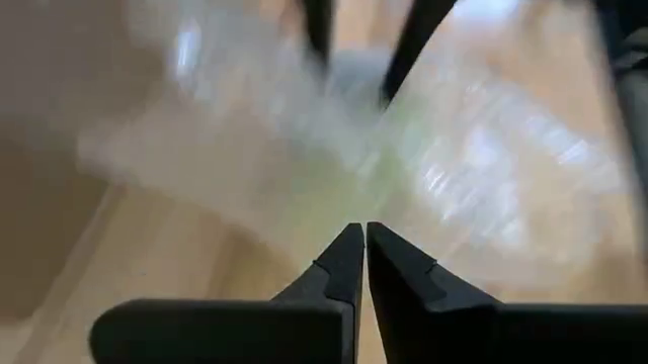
Depth to pixel (406, 148), please. I need it in centimeters. Leave out the unit.

28.9

Which is at less depth: pixel (392, 333) or pixel (443, 134)?

pixel (392, 333)

What's the distance from my viewpoint to pixel (431, 43)? I need it in centimeters. Leave out the unit.

34.9

Quick one: pixel (362, 253) nearer the lens than pixel (173, 91)? (yes/no)

yes

So how far away from us is pixel (547, 30) in this picture? I need it in centimeters. Leave out the unit.

35.5

